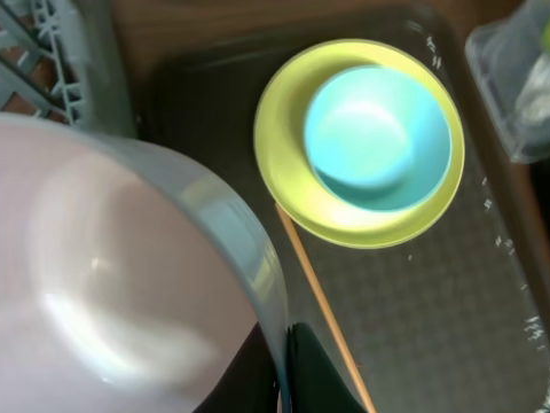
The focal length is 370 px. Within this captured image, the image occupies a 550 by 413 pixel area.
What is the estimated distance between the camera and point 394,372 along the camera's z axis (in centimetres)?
31.0

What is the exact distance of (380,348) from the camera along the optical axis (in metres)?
0.313

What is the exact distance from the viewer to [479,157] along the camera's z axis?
0.347 metres

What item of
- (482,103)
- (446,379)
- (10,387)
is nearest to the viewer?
(10,387)

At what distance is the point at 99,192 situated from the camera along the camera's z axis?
0.111 metres

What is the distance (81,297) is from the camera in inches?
4.73

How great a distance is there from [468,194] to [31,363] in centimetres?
34.5

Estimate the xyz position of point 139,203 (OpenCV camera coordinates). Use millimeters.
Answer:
(-41, -1, 112)

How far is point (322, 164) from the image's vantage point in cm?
32.8

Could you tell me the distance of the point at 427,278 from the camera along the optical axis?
325 millimetres

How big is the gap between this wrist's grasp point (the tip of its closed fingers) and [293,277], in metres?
0.222

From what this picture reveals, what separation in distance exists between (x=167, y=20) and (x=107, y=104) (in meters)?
0.139

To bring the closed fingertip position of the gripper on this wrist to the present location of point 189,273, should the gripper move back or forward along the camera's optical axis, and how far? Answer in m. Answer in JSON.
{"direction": "forward", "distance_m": 0.023}

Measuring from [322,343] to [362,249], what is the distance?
87mm

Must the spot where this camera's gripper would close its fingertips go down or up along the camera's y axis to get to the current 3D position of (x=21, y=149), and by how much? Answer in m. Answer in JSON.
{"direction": "up", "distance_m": 0.048}

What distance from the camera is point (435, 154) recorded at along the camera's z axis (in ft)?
1.000

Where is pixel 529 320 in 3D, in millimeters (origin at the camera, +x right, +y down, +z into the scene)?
(230, 103, 326)

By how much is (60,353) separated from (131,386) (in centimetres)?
2.4

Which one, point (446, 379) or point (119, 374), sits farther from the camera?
point (446, 379)

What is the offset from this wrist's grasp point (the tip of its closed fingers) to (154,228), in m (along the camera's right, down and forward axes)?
(-0.039, -0.027, 0.020)

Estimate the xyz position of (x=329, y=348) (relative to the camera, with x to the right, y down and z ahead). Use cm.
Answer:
(4.6, 11.8, 30.9)

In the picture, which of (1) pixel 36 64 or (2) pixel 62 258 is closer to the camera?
(2) pixel 62 258

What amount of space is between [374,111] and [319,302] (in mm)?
178

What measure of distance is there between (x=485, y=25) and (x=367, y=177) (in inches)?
8.11

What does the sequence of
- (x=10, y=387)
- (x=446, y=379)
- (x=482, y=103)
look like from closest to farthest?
(x=10, y=387), (x=446, y=379), (x=482, y=103)

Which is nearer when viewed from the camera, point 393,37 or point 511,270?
point 511,270

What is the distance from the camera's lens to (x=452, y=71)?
35.7 centimetres
